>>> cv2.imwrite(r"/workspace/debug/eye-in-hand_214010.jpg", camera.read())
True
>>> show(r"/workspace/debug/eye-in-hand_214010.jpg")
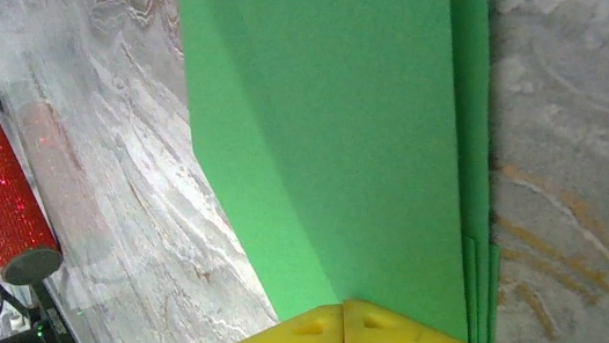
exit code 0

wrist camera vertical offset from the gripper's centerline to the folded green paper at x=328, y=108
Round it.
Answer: up by 4 centimeters
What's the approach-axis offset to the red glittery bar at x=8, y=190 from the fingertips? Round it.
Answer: ~24 centimeters
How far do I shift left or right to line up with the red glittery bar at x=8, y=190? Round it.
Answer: left by 26 centimeters
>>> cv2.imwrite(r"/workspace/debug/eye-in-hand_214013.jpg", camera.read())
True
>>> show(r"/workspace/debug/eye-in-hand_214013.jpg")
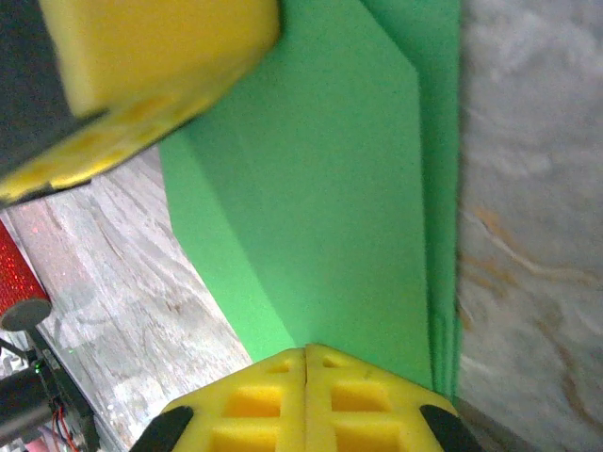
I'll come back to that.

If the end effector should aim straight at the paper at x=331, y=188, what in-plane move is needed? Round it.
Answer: right by 0 centimeters, up by 5 centimeters
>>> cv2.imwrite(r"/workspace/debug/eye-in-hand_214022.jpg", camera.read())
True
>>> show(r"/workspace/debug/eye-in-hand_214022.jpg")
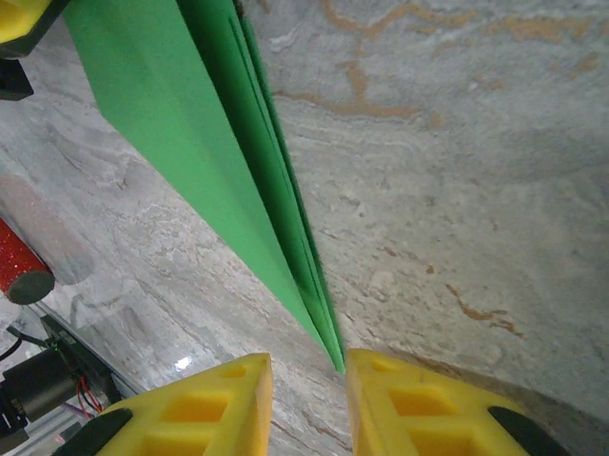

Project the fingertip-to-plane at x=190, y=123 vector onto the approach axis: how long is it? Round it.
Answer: ~5 centimeters
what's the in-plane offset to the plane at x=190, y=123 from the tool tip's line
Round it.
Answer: left by 4 centimeters, up by 5 centimeters
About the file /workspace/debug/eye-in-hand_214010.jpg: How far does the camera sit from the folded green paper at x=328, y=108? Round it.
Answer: ~9 centimeters
